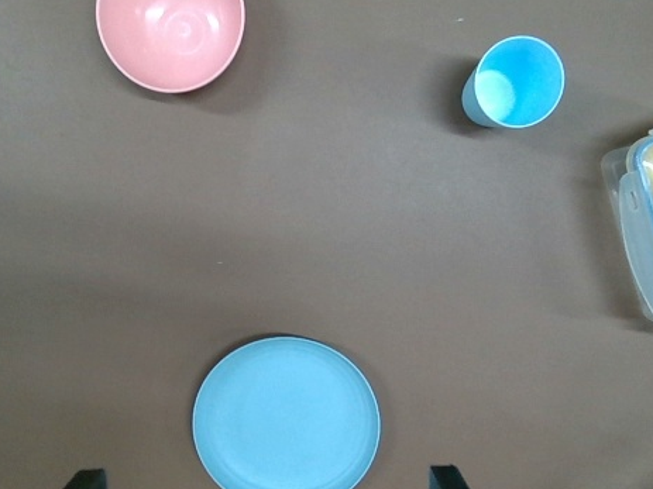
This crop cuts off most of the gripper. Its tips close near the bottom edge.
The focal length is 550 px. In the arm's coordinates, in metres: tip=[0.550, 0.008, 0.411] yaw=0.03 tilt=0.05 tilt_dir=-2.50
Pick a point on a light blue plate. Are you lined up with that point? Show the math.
Light blue plate: pixel (285, 410)
Where the gripper would land: (308, 275)
Offset right in the image ≈ -0.027 m
Offset up in the image ≈ -0.151 m
Image right, in the arm's axes = (cos(yaw), sin(yaw)) = (cos(0.03), sin(0.03)) = (1.000, 0.030)
Image up, in the arm's axes = (-sin(yaw), cos(yaw)) = (-0.030, 1.000)
Move = offset right × image right + offset up × image up = -0.027 × (1.000, 0.030) + (-0.151) × (-0.030, 1.000) = (-0.022, -0.152) m
New position = tip + move = (0.550, 0.008) + (-0.022, -0.152) = (0.528, -0.144) m
Length of the move = √((-0.022)² + (-0.152)²) = 0.154 m
Lined up (within 0.02 m)? 0.154 ≥ 0.02, so no
